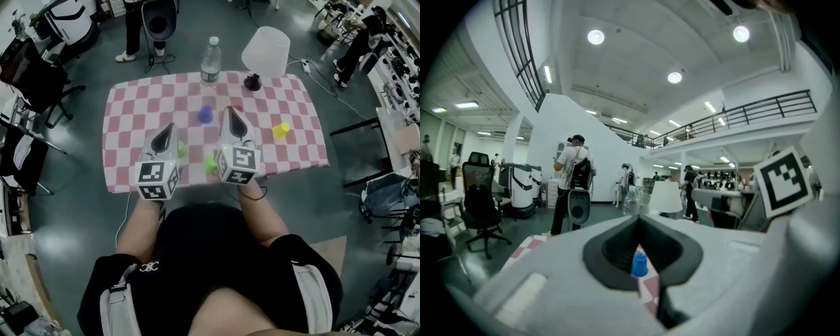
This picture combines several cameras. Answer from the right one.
**Question:** Camera distance of pixel (561, 165) in metres? Tell me briefly.
**Answer:** Roughly 1.04 m from the viewpoint.

**Question:** How much distance separates the camera from pixel (707, 128) in metres? Tell me briefly.
**Answer:** Its depth is about 3.31 m.

**Question:** Estimate how far pixel (643, 102) lies from pixel (566, 131) in the physical scene. Use metres. Tell me briefly.
**Answer:** Around 4.54 m, point to point.

**Question:** How far apart are pixel (561, 165) and pixel (707, 128) in real space, point to point in metres? Tell me briefly.
**Answer:** They're about 4.68 m apart.

**Question:** Now find how far pixel (584, 159) is from pixel (613, 166). Use metres. Tell me briefly.
**Answer:** That's roughly 2.05 m.

**Question:** Which lies at the greater depth: pixel (566, 131) or pixel (584, 159)? Tell me briefly.
**Answer:** Pixel (566, 131) is farther.

**Question:** Depth of pixel (613, 166) from the viewer in metres? Tell me briefly.
**Answer:** It's 3.17 m away.

